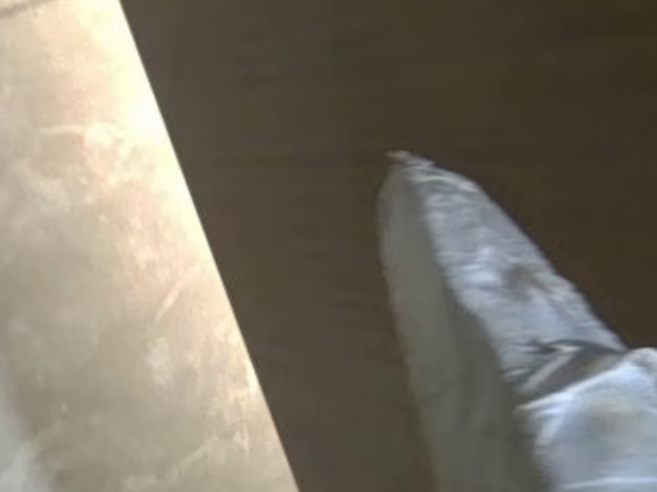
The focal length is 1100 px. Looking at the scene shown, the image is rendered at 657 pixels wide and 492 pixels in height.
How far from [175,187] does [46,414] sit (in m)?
0.168

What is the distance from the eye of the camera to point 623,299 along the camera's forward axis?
1.003 ft

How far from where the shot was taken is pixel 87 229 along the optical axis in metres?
0.677

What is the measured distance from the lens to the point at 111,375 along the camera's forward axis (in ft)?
2.263

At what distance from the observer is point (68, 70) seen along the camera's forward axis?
665 mm

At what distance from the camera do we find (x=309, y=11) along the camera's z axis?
36.1 centimetres

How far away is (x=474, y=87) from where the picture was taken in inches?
12.45

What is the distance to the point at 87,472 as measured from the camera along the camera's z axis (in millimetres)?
683

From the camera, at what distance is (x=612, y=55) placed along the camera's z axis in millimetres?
276

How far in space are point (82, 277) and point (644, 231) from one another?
0.448 meters

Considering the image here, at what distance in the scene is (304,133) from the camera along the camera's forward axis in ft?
1.293

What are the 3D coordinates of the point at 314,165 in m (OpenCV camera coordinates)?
(-0.007, -0.028, 0.396)

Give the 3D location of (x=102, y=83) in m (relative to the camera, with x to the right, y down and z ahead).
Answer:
(-0.142, -0.102, 0.678)

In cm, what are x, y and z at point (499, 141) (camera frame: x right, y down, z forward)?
(4.4, -2.8, 31.8)
